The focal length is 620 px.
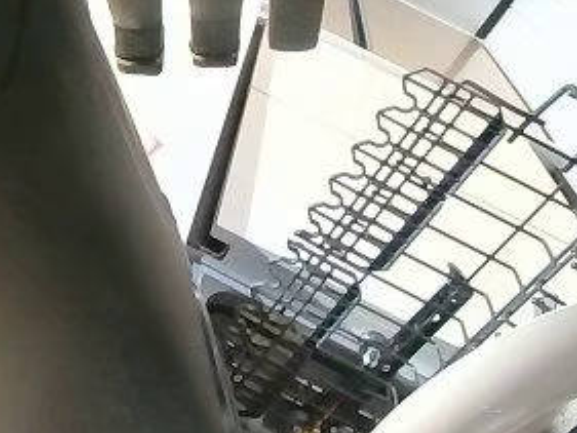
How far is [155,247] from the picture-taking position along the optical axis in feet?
0.232

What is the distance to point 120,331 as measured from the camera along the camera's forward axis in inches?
2.70

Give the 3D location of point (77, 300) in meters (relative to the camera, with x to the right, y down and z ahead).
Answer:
(-0.022, 0.009, 0.064)

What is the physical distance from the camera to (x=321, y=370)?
74.0cm

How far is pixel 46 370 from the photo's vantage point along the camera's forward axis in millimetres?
66

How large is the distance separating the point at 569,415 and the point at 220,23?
376 mm

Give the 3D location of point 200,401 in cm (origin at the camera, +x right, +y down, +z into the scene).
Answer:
(-1.2, 2.4, 8.3)

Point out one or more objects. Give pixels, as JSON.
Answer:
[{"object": "dishwasher rack", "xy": [526, 204]}]

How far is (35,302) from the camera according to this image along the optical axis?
62 mm

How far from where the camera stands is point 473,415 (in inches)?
15.58

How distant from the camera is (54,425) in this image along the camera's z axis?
70 mm

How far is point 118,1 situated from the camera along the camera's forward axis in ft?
0.475

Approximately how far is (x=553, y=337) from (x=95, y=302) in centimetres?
37.9
